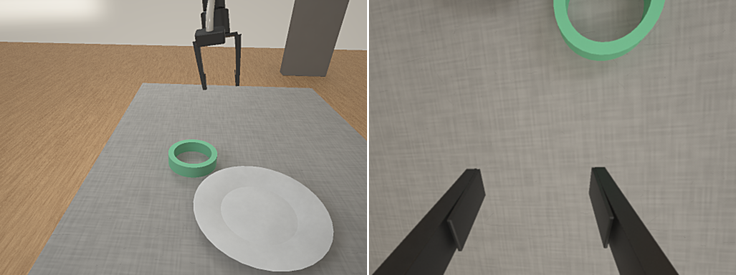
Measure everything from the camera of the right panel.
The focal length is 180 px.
**Question:** Could you estimate how much farther the spot at (x=503, y=238) is from the camera than the spot at (x=689, y=134)?
**Answer:** 2.4 inches

**Question:** How far does the camera sit from the spot at (x=493, y=82)?
**Answer:** 8.6 inches

**Question:** Give me the depth of the spot at (x=579, y=185).
**Answer:** 8.8 inches

**Question:** does the spot at (x=523, y=27) sit further than 20 inches away from the lens
Reply YES or NO.
**Answer:** NO

**Question:** If you measured straight from the spot at (x=523, y=27) to the spot at (x=709, y=142) with a ruler, what would you get?
**Answer:** 9.2 inches

